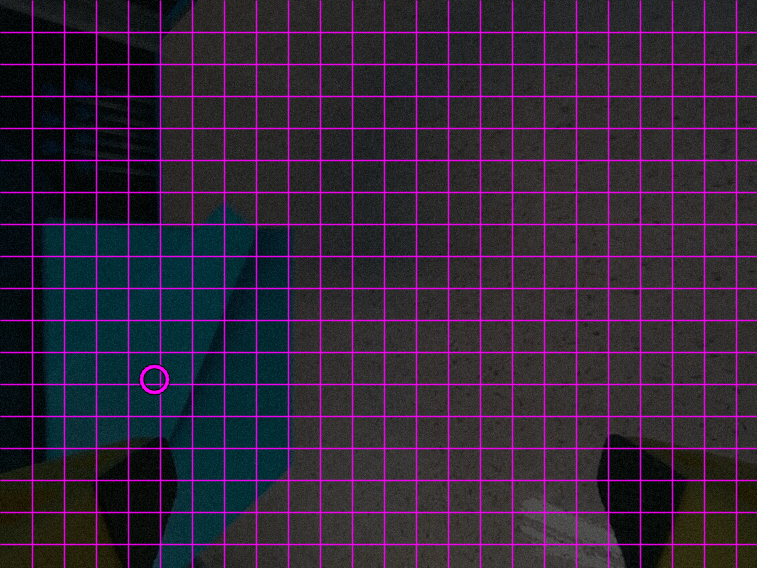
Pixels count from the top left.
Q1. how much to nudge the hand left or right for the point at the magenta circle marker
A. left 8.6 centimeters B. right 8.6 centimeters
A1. A

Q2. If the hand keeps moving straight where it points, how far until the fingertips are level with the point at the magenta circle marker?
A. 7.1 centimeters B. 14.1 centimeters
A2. A

